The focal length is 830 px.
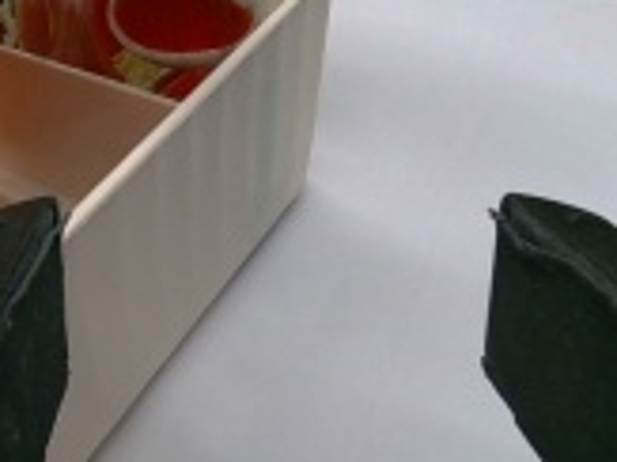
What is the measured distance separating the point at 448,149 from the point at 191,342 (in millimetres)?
128

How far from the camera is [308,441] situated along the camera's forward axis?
0.740ft

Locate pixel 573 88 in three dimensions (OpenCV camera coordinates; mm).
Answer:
(106, -58, 345)

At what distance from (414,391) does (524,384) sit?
145 mm

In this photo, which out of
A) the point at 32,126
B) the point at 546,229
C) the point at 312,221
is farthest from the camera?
the point at 312,221

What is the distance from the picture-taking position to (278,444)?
22.4 cm

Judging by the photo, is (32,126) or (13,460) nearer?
(13,460)

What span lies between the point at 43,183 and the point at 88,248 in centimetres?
13.0

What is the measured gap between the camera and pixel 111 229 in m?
0.165

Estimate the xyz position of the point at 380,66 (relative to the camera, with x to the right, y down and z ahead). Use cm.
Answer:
(2.9, -7.0, 35.2)

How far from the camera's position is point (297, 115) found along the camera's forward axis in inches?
9.72

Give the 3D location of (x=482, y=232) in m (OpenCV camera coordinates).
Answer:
(0.057, 0.000, 0.285)

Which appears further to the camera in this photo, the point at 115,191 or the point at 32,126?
the point at 32,126

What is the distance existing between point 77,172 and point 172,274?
0.250ft

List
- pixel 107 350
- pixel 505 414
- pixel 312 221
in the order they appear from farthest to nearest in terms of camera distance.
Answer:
pixel 312 221 > pixel 505 414 > pixel 107 350

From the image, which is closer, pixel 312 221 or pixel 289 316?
pixel 289 316

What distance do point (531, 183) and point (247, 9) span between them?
14.4cm

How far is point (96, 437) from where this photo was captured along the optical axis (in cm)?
20.4

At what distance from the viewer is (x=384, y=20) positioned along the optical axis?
0.379 metres

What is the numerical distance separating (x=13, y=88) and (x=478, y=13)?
222mm

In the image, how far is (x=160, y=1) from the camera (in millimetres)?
215

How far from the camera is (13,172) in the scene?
0.282m

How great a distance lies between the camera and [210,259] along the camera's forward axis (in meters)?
0.228
